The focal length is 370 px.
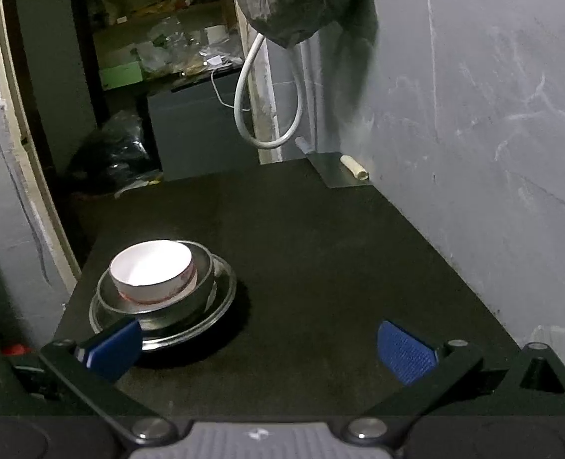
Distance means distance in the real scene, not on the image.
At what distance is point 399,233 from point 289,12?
373 millimetres

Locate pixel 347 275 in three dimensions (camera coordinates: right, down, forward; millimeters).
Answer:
(76, 53, 421)

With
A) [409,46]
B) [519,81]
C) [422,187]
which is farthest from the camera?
[422,187]

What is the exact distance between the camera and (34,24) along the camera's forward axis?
53.78 inches

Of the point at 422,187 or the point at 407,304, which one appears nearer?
the point at 407,304

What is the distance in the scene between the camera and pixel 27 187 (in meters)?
0.91

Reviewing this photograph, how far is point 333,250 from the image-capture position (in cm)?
47.0

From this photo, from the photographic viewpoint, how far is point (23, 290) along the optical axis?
1050mm

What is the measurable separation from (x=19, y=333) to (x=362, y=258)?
1341mm

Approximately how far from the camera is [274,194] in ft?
2.10

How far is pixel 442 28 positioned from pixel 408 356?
35.5 cm

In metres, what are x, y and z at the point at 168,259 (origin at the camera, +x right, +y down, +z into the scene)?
(-0.115, 0.030, 0.360)

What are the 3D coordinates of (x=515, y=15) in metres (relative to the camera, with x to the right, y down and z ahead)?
(0.192, -0.171, 0.216)

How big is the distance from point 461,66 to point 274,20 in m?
0.34

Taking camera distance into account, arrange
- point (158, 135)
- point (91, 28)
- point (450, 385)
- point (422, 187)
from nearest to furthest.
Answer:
point (450, 385) < point (422, 187) < point (158, 135) < point (91, 28)

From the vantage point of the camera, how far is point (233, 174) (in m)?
0.74

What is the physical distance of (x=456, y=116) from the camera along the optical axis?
0.35m

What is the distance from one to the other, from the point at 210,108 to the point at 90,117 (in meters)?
1.13

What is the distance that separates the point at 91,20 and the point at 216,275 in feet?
6.96

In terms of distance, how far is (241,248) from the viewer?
0.50 meters

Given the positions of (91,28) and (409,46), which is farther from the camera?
(91,28)

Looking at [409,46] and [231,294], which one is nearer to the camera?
[231,294]

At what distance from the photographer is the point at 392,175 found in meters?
0.55
